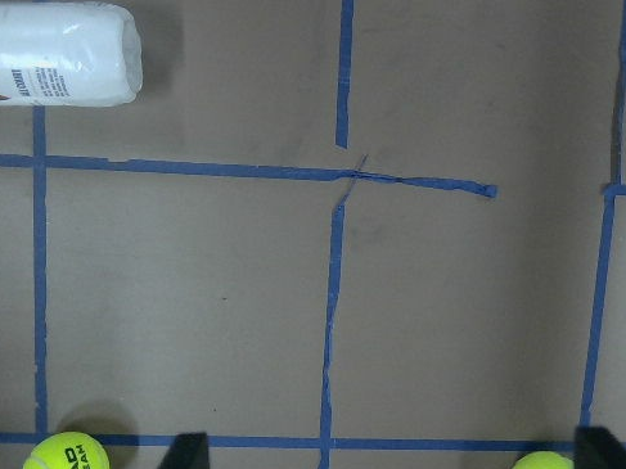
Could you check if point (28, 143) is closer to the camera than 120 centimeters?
yep

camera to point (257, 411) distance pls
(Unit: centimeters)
Around 52.9 centimeters.

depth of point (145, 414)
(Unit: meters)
Depth: 0.527 meters.

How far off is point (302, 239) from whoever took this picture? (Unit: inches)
Maybe 20.0 inches.

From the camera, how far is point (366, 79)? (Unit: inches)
19.4 inches from the camera.

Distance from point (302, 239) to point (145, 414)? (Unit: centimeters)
The distance is about 20.5 centimeters.

